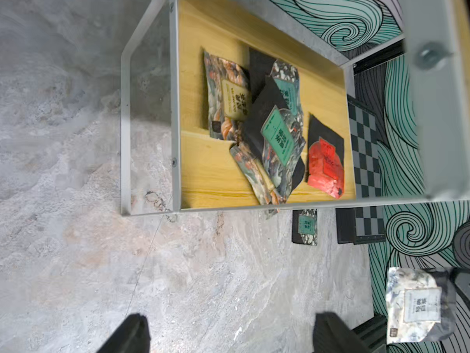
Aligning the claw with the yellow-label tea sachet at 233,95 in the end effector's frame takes 0 cm right and 4 cm up.
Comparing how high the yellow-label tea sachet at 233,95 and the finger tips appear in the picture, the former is higher.
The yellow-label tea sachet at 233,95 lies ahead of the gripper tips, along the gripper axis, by 19 cm.
